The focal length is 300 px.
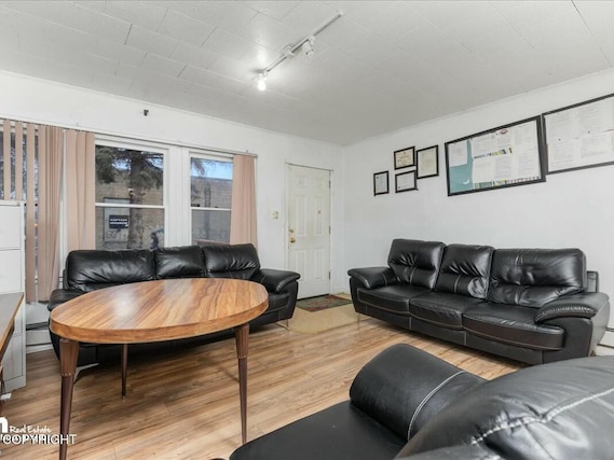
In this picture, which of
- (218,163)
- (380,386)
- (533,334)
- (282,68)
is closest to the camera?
(380,386)

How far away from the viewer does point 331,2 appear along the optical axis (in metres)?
1.87

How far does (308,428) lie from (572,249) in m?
2.96

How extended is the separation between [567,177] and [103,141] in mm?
4808

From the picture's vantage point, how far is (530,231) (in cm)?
319

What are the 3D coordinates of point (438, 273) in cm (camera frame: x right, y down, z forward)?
(150, 50, 340)

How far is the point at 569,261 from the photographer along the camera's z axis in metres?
2.63

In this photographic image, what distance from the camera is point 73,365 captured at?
123 centimetres

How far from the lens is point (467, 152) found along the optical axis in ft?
11.9

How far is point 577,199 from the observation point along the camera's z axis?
9.43ft

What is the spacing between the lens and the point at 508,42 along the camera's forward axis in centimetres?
232

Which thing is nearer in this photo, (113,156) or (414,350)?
(414,350)

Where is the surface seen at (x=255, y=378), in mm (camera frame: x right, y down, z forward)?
(-393, 1127, 2225)

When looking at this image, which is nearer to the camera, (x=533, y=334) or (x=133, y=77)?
(x=533, y=334)

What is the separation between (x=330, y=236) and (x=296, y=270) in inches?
35.9

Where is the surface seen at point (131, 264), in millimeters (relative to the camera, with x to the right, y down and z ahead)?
(-1752, 345, 2912)

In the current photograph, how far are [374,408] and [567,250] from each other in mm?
2707

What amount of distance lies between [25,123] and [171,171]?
1324 mm

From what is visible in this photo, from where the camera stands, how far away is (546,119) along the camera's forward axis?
9.95 feet

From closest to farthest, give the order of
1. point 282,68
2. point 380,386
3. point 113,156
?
1. point 380,386
2. point 282,68
3. point 113,156

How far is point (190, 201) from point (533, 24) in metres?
3.65

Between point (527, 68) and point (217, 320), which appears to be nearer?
point (217, 320)

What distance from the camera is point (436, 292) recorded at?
10.6ft
